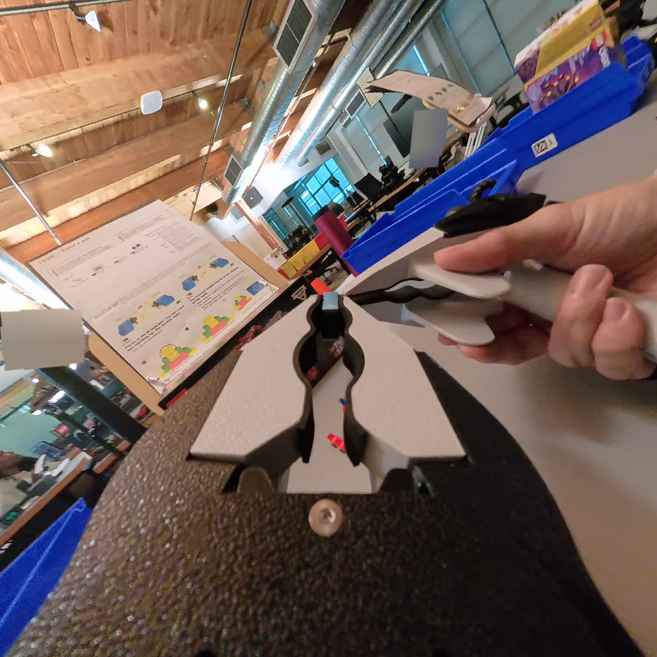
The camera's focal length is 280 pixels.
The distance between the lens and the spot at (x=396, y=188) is 329.0 cm.
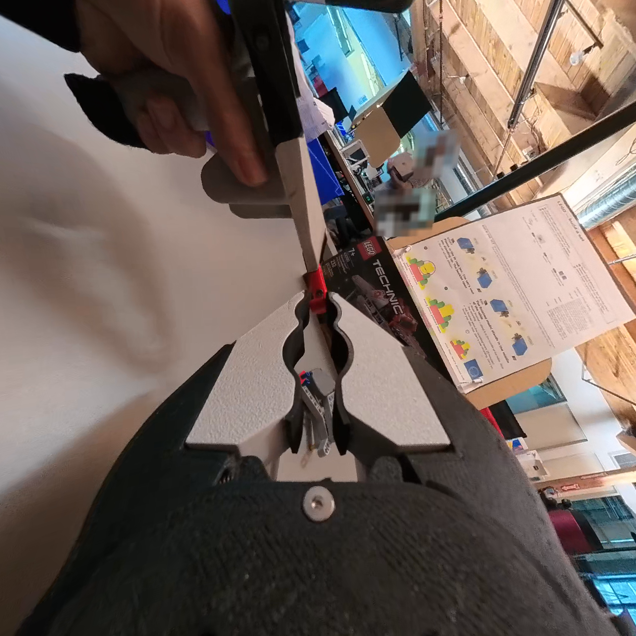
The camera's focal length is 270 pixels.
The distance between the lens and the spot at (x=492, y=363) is 46.7 cm.
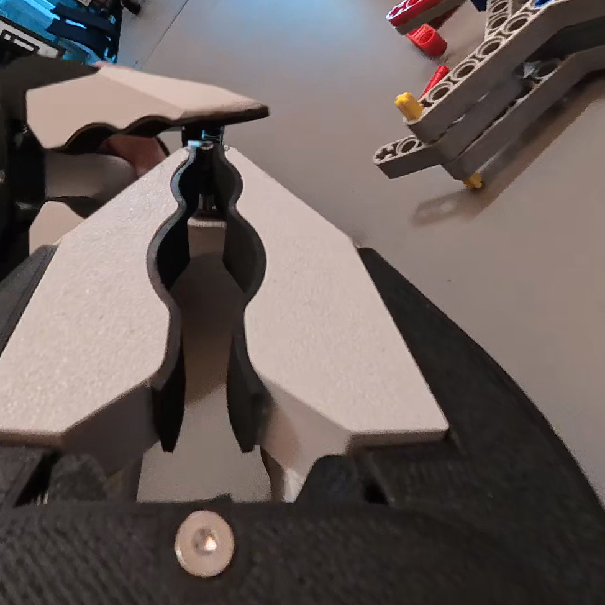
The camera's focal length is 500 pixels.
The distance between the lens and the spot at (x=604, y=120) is 13.6 cm.
